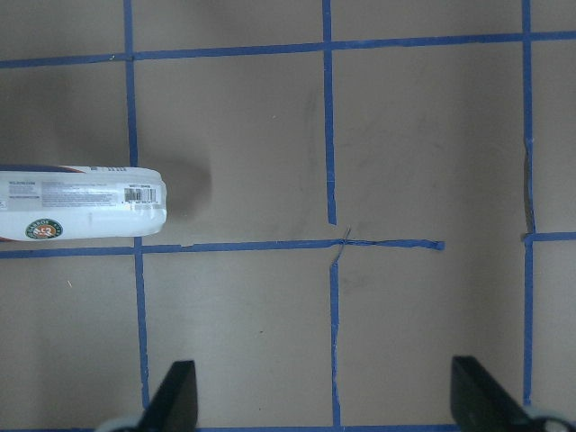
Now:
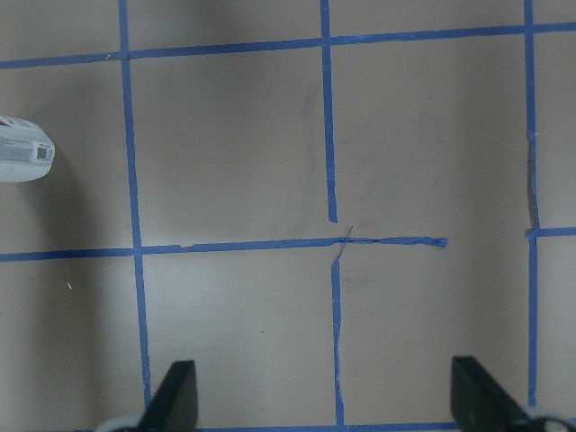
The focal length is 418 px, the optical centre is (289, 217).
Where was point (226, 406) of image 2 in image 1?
[223, 405]
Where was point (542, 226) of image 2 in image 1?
[538, 231]
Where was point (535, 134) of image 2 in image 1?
[531, 140]
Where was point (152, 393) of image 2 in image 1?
[151, 393]
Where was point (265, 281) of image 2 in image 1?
[264, 281]
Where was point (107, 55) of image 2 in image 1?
[111, 56]
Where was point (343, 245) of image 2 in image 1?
[342, 247]
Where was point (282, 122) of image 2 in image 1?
[283, 125]
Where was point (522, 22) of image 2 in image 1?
[520, 30]
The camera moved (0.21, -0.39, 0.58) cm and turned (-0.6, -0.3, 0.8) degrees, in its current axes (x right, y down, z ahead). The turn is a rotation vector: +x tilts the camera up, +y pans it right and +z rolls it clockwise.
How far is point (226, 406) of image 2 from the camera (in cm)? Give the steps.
In image 1: (223, 405)
Lens distortion: small
Corrected for the turn = (223, 405) rotated by (0.6, 0.3, -0.8) degrees = (228, 400)
Parallax in y = 400 - 406 = -6 px, too small to triangulate
Depth ~ 52.8 cm
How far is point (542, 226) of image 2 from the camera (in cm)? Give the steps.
In image 1: (538, 231)
Lens distortion: small
Corrected for the turn = (538, 231) rotated by (0.6, 0.3, -0.8) degrees = (541, 223)
Parallax in y = 223 - 226 = -3 px, too small to triangulate
Depth ~ 49.8 cm
